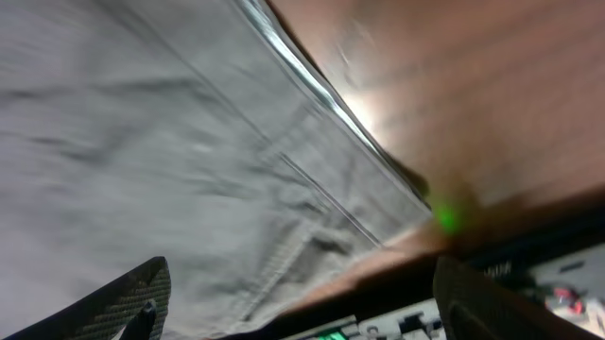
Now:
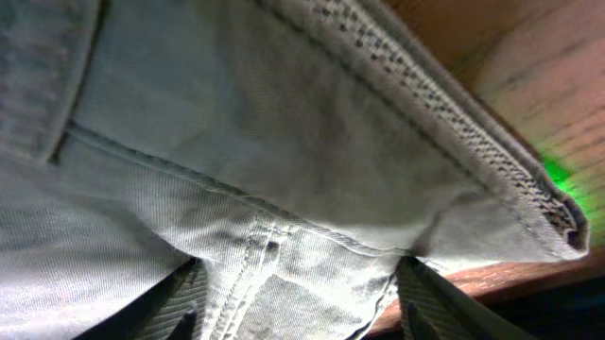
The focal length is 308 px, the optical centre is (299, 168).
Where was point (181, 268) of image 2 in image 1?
on the gripper
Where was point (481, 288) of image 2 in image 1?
[402, 257]
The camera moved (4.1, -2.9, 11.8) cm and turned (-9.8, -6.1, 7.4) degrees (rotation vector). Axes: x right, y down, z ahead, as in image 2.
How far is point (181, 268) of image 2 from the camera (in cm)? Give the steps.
Same point in image 1: it moves with the camera, so can't triangulate
Depth ~ 8.4 cm
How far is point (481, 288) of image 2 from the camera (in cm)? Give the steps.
Same point in image 1: (402, 257)
Lens distortion: small
With the camera's turn undone = (402, 257) rotated by (9.8, 6.1, -7.4) degrees = (444, 189)
Shift in y = 189 - 288 = -99 px
Pixels from centre = 189 - 168 = 21 px
Depth = (focal length * move down - pixels from centre * move ahead) / shift = (308 * (-2.9) - 21 * 11.8) / (-99) = (-893.2 - 247.8) / (-99) = -1141 / (-99) = 11.5 cm
